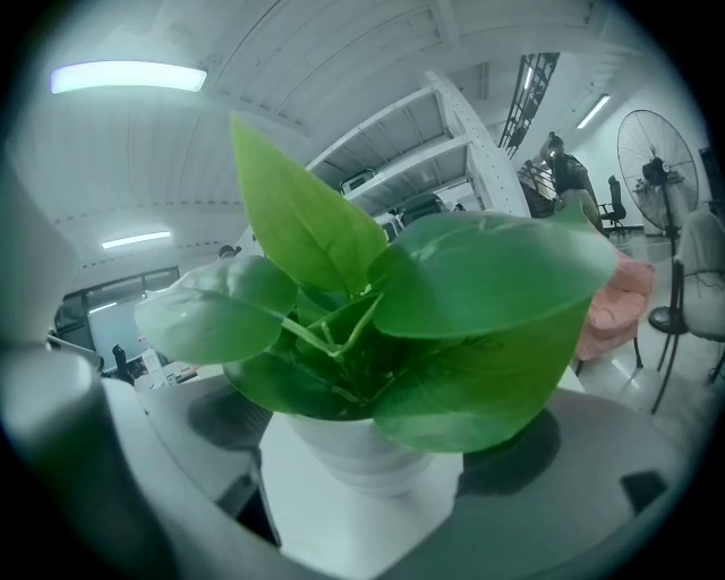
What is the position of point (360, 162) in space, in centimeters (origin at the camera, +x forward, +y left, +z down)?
(127.8, 0.2, -107.2)

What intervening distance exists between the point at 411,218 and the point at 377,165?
0.841 meters

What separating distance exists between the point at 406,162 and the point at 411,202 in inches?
9.84

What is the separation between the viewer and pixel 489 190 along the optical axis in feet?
2.992

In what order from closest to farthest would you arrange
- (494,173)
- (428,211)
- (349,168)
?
(494,173)
(428,211)
(349,168)

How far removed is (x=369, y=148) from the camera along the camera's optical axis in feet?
3.720

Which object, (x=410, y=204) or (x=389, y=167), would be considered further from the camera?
(x=389, y=167)

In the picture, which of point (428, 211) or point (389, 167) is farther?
point (389, 167)

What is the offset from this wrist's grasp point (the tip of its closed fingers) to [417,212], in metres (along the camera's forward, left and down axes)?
(0.858, -0.350, -0.509)

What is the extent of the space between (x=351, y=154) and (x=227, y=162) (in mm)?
1881

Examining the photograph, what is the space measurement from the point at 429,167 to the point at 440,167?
0.087 m

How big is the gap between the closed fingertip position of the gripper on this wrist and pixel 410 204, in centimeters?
110.1

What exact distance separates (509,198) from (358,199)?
0.894m

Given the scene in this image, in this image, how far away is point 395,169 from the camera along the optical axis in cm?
84.9

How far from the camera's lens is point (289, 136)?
5.021 feet

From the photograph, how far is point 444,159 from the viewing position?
823 mm

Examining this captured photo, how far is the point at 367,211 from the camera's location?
1.413m

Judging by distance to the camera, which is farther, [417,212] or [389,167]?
[389,167]

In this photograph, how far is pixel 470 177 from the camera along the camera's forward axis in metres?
1.060

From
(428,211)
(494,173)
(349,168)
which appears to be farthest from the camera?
(349,168)

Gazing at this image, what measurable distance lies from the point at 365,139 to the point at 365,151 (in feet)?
0.437

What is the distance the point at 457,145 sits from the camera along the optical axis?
0.659 meters

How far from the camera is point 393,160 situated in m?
1.367

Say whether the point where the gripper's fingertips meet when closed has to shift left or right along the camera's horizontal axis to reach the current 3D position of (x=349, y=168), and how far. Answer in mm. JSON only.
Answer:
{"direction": "left", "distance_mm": 95}

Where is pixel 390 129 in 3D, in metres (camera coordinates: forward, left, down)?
(0.954, -0.209, -1.126)

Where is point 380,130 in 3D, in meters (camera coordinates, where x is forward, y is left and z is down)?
(0.951, -0.134, -1.103)
